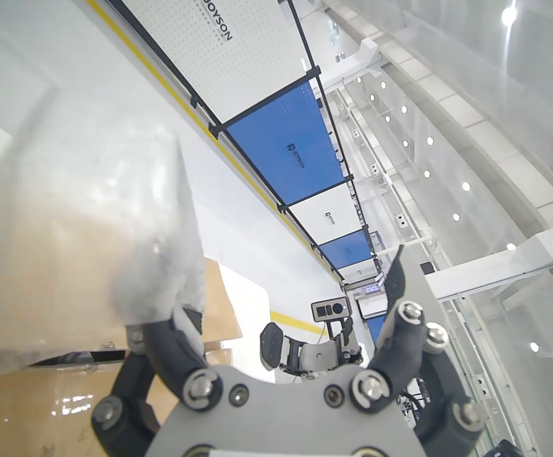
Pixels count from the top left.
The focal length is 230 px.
The real-world distance between pixel (504, 82) and pixel (474, 72) is approximately 2.8 ft.
Between pixel (443, 62) and pixel (252, 329), the one more in the foreground is pixel (252, 329).
The distance separating pixel (354, 123) and pixel (527, 119) is roughly 14.1 ft.
Seen from the camera, pixel (518, 367) lies at a depth of 16.1 ft.
The distance of pixel (252, 329) from pixel (518, 367) is about 27.4 ft.
